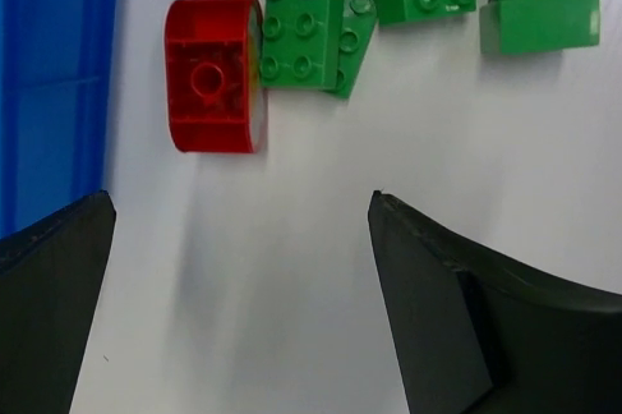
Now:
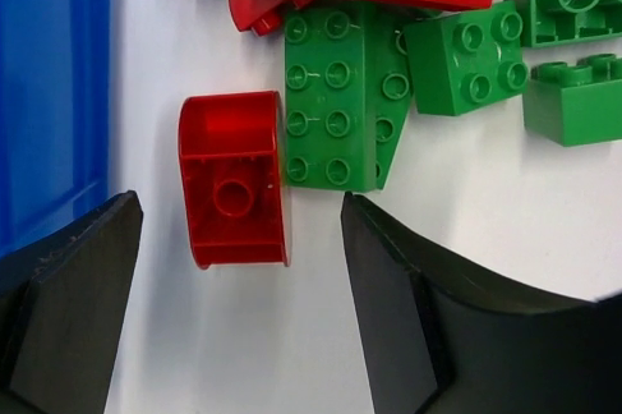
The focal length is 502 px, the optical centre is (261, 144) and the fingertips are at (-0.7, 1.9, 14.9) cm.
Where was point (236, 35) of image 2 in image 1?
out of view
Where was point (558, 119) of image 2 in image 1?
[498, 28]
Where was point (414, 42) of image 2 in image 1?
out of view
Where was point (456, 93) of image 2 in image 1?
[408, 1]
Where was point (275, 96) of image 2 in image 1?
[252, 0]
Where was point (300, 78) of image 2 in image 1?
out of view
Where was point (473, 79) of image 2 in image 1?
out of view
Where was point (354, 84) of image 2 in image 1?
out of view
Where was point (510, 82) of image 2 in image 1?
out of view
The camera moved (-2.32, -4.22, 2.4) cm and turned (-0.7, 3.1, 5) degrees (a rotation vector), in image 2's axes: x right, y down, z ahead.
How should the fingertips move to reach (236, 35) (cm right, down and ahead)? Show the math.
In image 1: out of view, so can't triangulate
Depth by eye ≈ 18.9 cm
Right of the camera = (x - centre x) · depth / focal length = (236 - 261) · 18.9 / 502 = -0.9 cm
Down from the camera = (y - centre y) · depth / focal length = (35 - 144) · 18.9 / 502 = -4.1 cm
From the fingertips = (right, down, depth) - fingertips = (-0.9, -4.1, 18.9) - (-0.7, 1.9, 14.9) = (-0.2, -6.0, 4.0) cm
Is that point where the fingertips would close? no
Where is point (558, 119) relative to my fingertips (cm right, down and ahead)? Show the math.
In image 1: (498, 28)
Lens distortion: small
Without the rotation = (498, 28) rotated by (0.7, -3.1, -5) degrees = (455, 6)
Parallax in y = 6 - 119 = -113 px
Pixels from centre = 6 - 144 = -138 px
Depth = (focal length · move down - pixels from centre · move ahead) / parallax = (502 · (-4.22) - (-138) · 2.4) / (-113) = (-2118.44 - (-331.2)) / (-113) = -1787.24 / (-113) = 15.8 cm
Right of the camera ≈ 9.5 cm
Down from the camera ≈ -0.8 cm
From the fingertips = (right, down, depth) - fingertips = (9.5, -0.8, 15.8) - (-0.7, 1.9, 14.9) = (10.2, -2.7, 0.9) cm
Is that point where the fingertips would close? no
